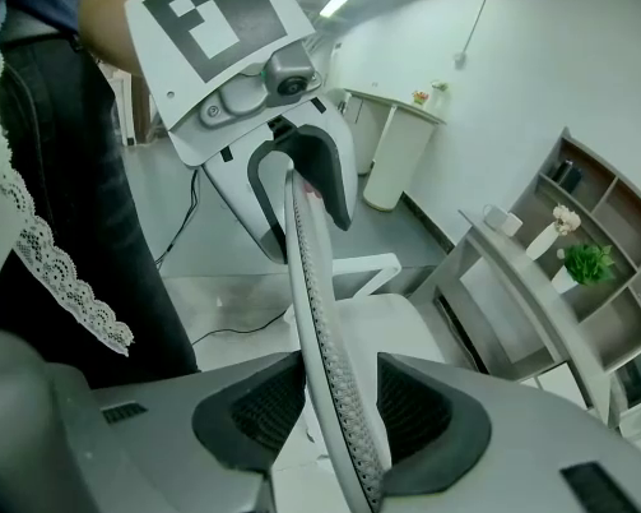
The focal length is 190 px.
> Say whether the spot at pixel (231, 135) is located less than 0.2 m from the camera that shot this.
Yes.
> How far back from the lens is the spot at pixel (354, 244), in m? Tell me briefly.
About 1.05 m from the camera.
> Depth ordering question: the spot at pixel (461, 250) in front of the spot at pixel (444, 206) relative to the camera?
Yes.
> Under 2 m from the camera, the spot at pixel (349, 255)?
Yes.
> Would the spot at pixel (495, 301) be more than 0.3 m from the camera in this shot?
Yes.
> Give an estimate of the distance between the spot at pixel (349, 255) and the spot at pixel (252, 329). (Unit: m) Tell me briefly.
It comes to 0.60 m.
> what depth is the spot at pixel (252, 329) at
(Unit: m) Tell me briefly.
Its depth is about 0.87 m.
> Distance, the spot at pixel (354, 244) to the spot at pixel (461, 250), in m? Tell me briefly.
It's about 0.56 m.
